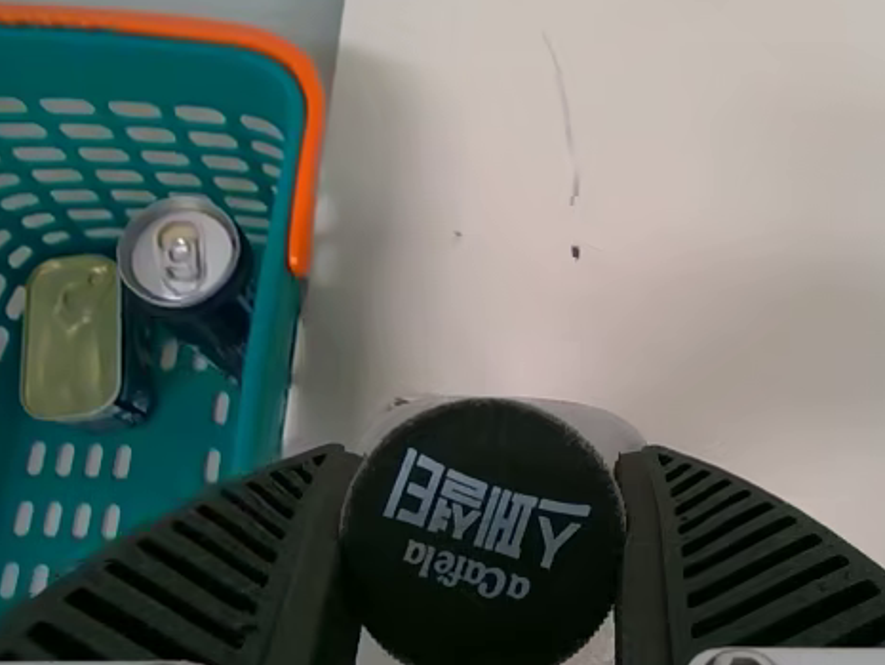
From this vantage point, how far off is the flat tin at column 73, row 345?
approx. 430 millimetres
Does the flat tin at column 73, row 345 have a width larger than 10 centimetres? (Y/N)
N
